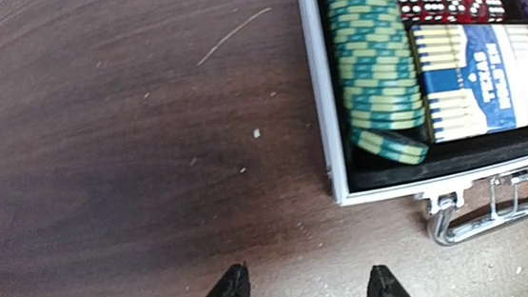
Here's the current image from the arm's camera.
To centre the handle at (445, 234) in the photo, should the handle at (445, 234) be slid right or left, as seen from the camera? Left.
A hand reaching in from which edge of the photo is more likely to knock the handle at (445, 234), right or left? Right.
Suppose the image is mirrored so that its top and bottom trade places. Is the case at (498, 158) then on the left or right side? Right.
